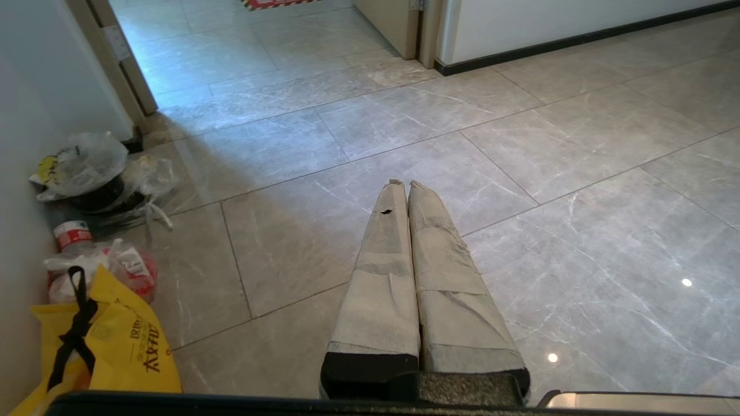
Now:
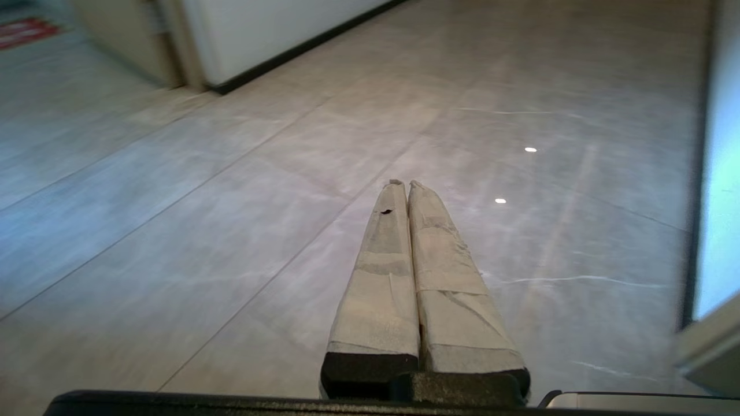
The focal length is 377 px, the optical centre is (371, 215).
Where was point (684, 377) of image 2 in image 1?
out of view
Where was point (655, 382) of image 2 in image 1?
out of view
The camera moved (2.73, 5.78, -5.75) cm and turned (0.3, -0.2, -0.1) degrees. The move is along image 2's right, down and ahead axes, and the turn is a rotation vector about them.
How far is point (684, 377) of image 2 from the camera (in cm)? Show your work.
Match in image 1: out of view, so can't triangulate
Depth ~ 75.0 cm
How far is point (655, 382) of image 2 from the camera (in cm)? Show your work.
Match in image 1: out of view, so can't triangulate
Depth ~ 74.6 cm
